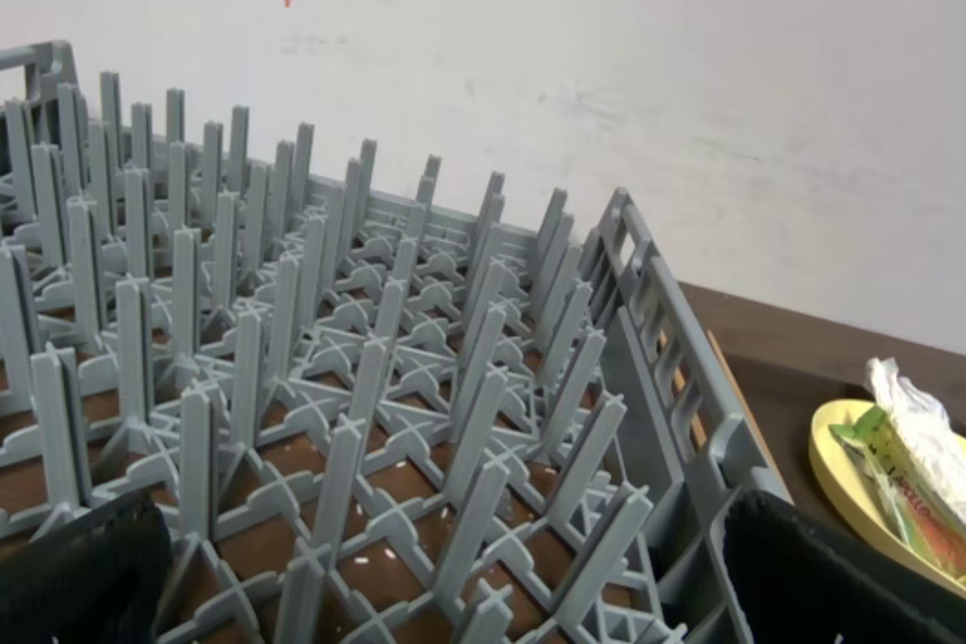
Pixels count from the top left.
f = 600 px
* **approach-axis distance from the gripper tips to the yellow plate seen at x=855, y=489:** 8.5 in.
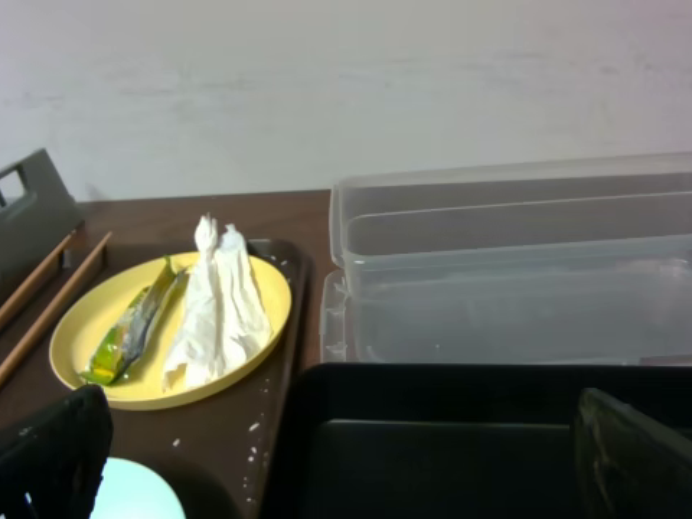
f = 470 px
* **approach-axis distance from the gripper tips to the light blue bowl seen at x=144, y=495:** 3.2 in.
